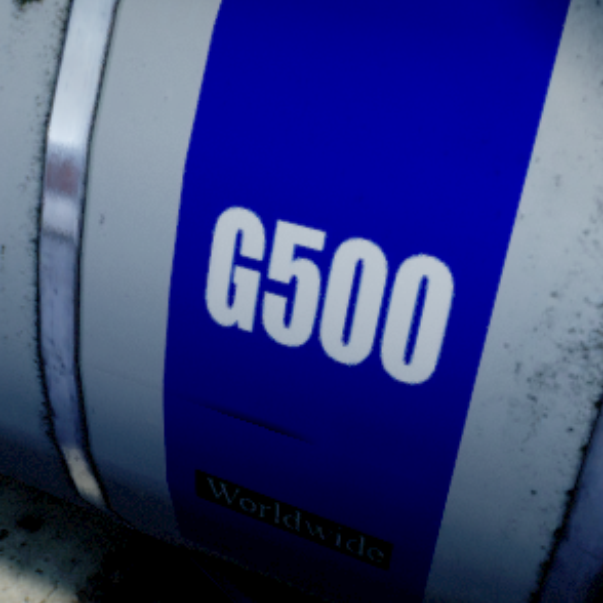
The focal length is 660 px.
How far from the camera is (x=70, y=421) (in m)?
1.99

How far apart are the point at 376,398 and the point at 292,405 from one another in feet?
0.71

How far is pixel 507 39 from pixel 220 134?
66 centimetres

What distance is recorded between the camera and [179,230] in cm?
158

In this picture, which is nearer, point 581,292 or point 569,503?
point 581,292

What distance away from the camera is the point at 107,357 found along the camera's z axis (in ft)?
5.89

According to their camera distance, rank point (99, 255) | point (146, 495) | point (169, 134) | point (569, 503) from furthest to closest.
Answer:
point (146, 495), point (99, 255), point (169, 134), point (569, 503)

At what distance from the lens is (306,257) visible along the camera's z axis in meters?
1.48

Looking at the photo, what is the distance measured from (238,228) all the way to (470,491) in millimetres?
797

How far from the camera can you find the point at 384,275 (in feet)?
4.67

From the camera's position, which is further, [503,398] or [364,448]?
[364,448]

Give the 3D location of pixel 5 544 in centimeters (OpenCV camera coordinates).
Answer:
(-119, 96, 285)

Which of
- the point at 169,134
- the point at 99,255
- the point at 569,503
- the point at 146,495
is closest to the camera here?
the point at 569,503

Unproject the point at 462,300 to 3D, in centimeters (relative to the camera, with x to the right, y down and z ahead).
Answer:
(34, -1, 138)

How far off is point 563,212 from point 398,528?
877 millimetres

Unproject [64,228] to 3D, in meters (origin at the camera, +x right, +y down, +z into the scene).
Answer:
(-0.60, -0.19, 1.71)

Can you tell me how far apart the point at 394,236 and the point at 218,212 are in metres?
0.42

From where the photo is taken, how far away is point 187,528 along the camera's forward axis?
6.92ft

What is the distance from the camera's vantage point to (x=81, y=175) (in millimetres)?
1643

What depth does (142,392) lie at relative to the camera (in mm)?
1800

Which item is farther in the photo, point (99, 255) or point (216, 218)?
point (99, 255)

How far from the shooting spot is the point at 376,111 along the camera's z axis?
4.48ft

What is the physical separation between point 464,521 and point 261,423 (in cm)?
53
